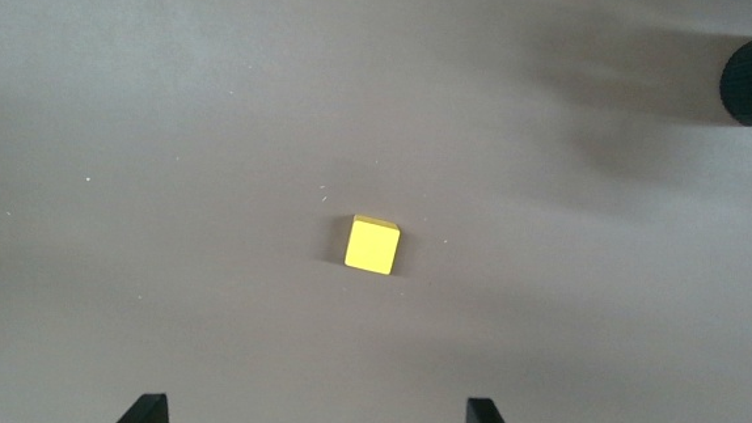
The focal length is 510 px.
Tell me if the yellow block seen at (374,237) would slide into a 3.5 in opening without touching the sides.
yes
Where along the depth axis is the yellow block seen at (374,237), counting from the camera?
Around 537 mm.
